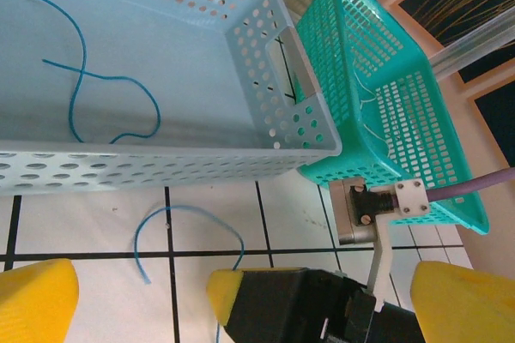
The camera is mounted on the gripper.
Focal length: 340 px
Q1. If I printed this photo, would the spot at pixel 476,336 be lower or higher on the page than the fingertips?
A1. Lower.

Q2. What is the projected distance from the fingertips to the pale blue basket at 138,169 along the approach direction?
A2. 10.8 cm.

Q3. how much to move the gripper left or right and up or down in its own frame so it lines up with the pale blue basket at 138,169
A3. 6.2 cm to the left, 2.6 cm down.

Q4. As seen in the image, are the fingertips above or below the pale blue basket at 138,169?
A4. Below.

